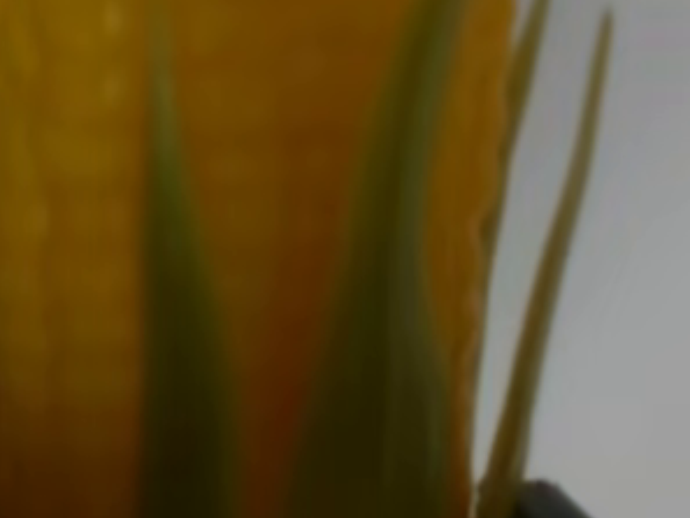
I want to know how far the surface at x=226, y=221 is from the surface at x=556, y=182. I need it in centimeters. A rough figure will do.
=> roughly 33 centimeters
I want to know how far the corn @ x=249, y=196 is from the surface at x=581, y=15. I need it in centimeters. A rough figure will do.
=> roughly 34 centimeters
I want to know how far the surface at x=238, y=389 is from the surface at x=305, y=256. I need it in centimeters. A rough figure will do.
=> roughly 1 centimeter
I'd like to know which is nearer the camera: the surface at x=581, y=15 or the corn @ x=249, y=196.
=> the corn @ x=249, y=196
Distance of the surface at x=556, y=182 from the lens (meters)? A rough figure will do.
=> roughly 0.40 meters
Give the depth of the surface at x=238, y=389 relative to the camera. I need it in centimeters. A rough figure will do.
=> roughly 9 centimeters
